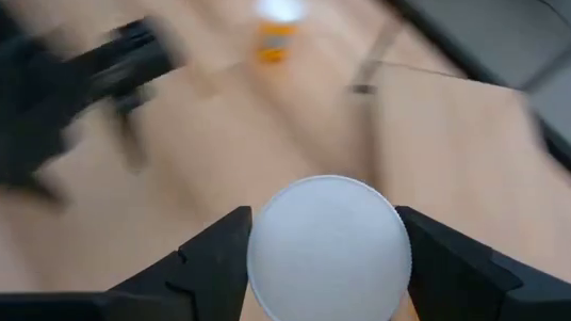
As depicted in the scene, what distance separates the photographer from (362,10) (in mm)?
493

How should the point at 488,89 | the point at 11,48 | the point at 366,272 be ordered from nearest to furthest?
the point at 366,272 → the point at 11,48 → the point at 488,89

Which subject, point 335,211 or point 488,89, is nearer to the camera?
point 335,211

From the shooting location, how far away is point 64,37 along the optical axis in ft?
1.232

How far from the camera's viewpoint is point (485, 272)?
63 millimetres

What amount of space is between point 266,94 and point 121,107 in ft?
0.641

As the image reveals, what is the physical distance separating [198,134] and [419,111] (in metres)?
0.233

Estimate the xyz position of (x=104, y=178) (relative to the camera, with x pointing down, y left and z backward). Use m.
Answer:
(0.016, 0.164, -0.315)

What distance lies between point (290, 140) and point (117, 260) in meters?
0.197

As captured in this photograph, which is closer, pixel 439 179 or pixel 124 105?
pixel 124 105

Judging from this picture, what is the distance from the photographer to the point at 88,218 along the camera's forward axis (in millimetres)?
297

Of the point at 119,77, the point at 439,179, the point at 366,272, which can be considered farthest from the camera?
the point at 439,179

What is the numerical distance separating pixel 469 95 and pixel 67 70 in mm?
387

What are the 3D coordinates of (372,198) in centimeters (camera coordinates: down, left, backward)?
(1.1, -2.4, -9.5)

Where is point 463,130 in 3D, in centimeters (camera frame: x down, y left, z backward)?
(-3.2, -19.2, -36.4)

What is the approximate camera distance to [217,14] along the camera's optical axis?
0.435 m

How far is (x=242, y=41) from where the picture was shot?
0.423m

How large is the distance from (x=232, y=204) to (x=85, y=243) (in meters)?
0.126

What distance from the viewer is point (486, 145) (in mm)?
360

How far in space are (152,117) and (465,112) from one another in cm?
33.5

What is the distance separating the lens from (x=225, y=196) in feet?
1.080

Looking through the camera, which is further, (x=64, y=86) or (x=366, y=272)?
(x=64, y=86)

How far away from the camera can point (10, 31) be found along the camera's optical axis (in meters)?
0.167
